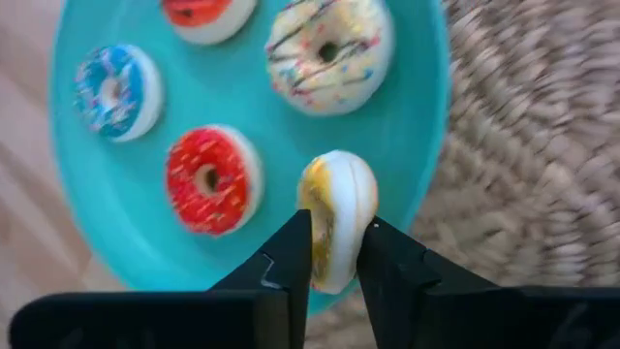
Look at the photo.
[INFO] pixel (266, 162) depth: 15.1 cm
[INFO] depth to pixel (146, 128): 16.6 cm
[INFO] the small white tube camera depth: No small white tube in this image
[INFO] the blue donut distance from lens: 15.9 cm
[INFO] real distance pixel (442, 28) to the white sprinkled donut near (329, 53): 3.9 cm
